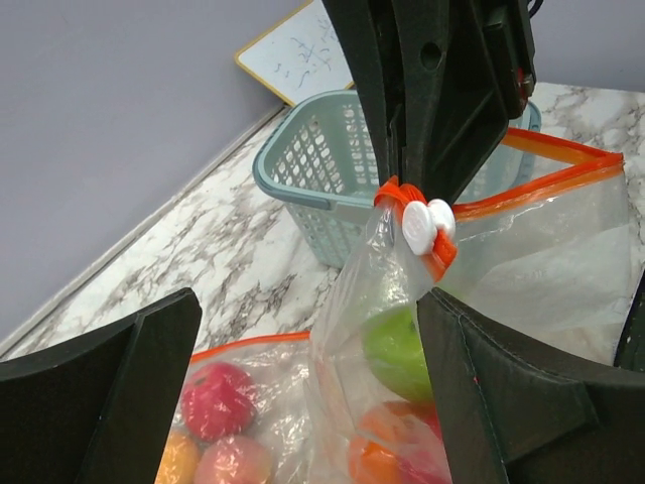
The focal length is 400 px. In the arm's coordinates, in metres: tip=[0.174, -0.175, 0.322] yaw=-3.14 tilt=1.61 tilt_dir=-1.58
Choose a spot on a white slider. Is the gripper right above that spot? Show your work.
White slider: at (423, 224)
Where the gripper would land: (399, 479)
Gap right in the image ~ 0.045 m
Gap up in the image ~ -0.002 m
Image right, in the arm's axes = (cos(yaw), sin(yaw)) = (cos(-3.14), sin(-3.14)) = (-1.000, -0.002)
Image up, in the arm's axes = (-sin(yaw), cos(yaw)) = (0.002, -1.000)
Move = gap right * image right + gap up * image up = 0.045 * (-1.000, -0.002) + (-0.002) * (0.002, -1.000) = (-0.045, 0.002) m
New position = tip + move = (0.174, -0.175) + (-0.045, 0.002) = (0.129, -0.173) m
Length of the move = sqrt((-0.045)**2 + 0.002**2) = 0.045 m
Lined up (within 0.02 m)? 0.045 >= 0.02, so no
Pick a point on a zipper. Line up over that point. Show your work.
Zipper: at (544, 182)
Where the gripper would land: (399, 479)
Gap right in the image ~ 0.108 m
Gap up in the image ~ 0.058 m
Image right, in the arm's axes = (cos(yaw), sin(yaw)) = (cos(-3.14), sin(-3.14)) = (-1.000, -0.002)
Image up, in the arm's axes = (-sin(yaw), cos(yaw)) = (0.002, -1.000)
Move = gap right * image right + gap up * image up = 0.108 * (-1.000, -0.002) + 0.058 * (0.002, -1.000) = (-0.108, -0.058) m
New position = tip + move = (0.174, -0.175) + (-0.108, -0.058) = (0.066, -0.233) m
Length of the move = sqrt((-0.108)**2 + (-0.058)**2) = 0.123 m
Lined up before the move (within 0.02 m)? 0.123 >= 0.02, so no
